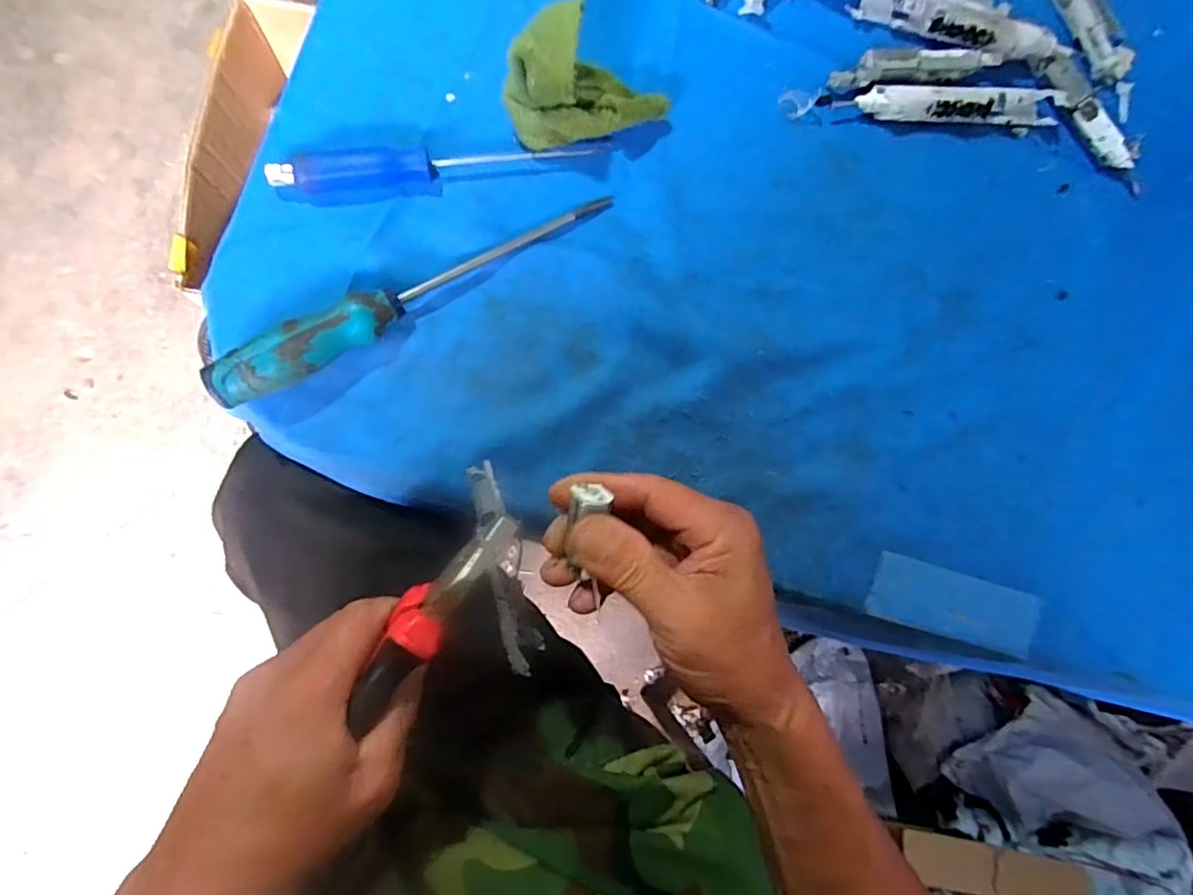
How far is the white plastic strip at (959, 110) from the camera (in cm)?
40.7
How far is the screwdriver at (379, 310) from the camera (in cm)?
33.9
